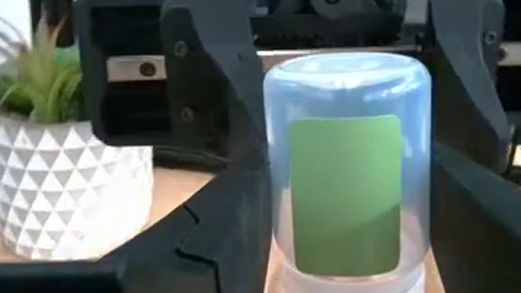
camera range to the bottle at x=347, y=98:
8.9 centimeters.
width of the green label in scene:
2.1 centimeters.
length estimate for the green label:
3.1 centimeters.
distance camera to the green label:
8.8 centimeters.
